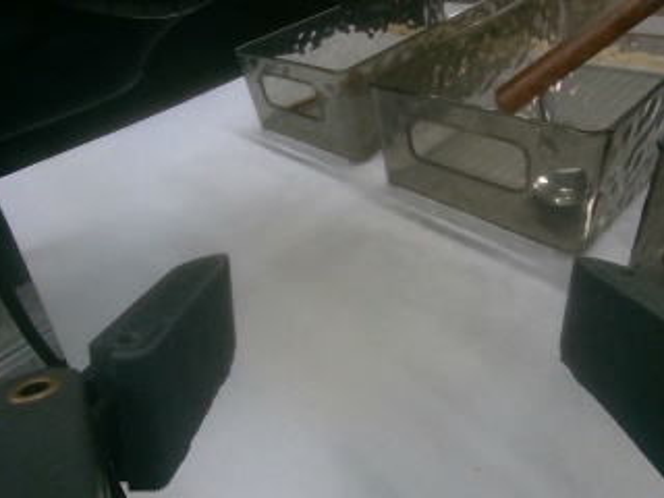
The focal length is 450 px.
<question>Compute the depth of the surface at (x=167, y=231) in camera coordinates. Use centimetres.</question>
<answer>35.0 cm</answer>
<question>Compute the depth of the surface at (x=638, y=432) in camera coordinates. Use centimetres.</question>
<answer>7.5 cm</answer>
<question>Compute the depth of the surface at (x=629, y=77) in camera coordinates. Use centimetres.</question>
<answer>38.3 cm</answer>
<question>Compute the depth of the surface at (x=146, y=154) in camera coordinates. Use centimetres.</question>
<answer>46.5 cm</answer>
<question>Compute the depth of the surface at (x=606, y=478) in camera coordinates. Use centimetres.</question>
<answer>16.0 cm</answer>
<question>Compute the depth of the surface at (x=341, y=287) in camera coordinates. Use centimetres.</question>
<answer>26.5 cm</answer>
